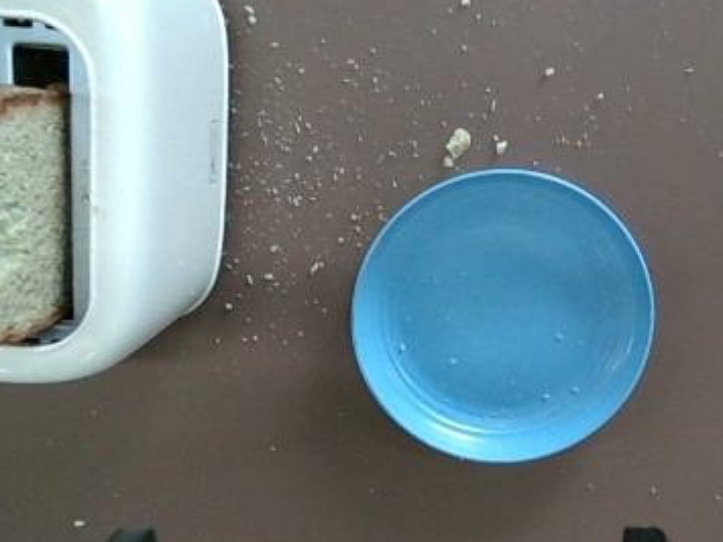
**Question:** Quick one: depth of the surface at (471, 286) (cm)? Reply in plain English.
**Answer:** Its depth is about 52.3 cm.

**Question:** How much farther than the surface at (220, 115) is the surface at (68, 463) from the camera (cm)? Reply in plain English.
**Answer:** 8.4 cm behind.

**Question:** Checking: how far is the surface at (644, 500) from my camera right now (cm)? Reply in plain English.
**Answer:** Depth: 55.0 cm.

